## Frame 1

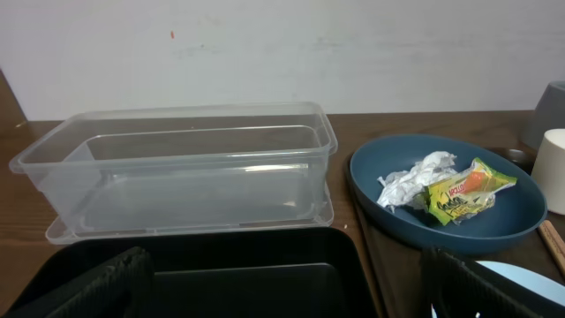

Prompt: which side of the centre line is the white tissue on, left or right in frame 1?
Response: right

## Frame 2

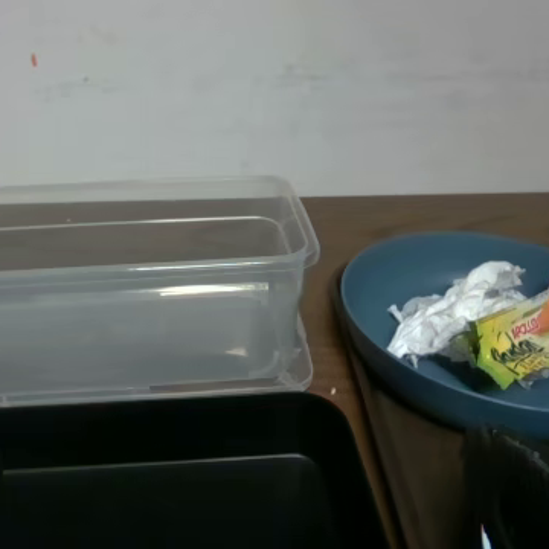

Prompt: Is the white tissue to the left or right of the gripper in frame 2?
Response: right

